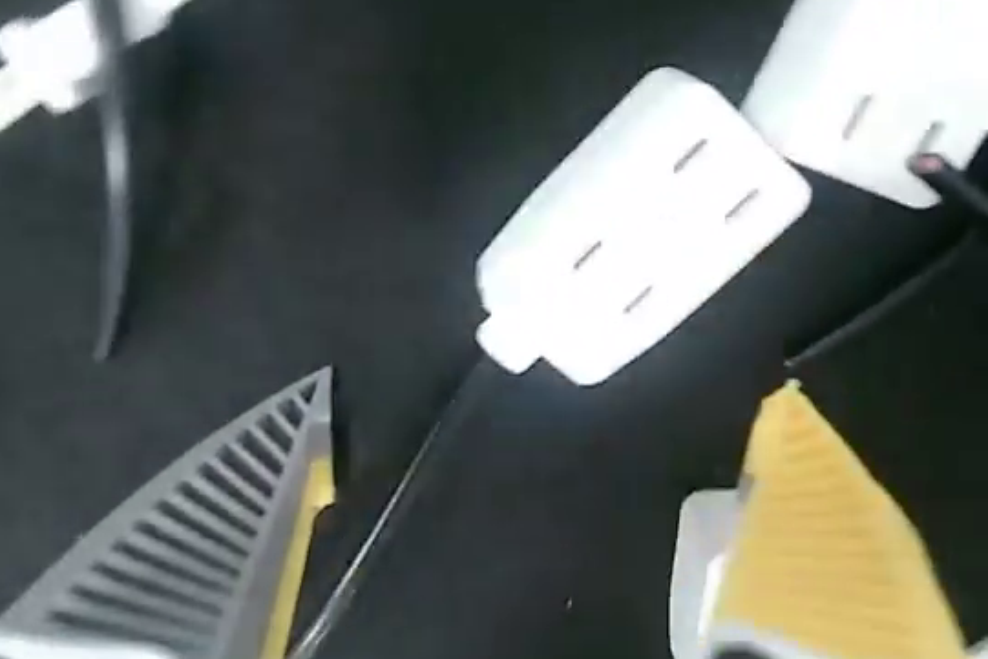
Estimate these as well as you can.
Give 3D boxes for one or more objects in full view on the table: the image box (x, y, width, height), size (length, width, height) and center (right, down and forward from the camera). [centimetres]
white power outlet: [477, 69, 334, 316]; [5.4, 3.0, 1.8]; [2.0, -1.5, 14.5] cm

